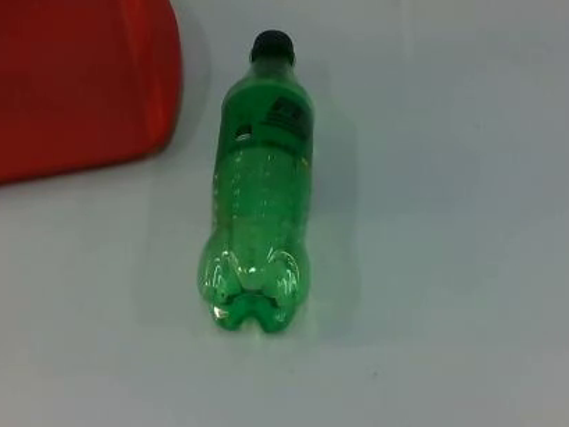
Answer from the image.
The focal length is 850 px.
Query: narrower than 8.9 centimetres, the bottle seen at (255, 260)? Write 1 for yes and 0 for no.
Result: 1
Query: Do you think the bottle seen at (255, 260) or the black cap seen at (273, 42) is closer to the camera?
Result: bottle
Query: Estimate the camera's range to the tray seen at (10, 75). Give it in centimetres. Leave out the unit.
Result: 65.2
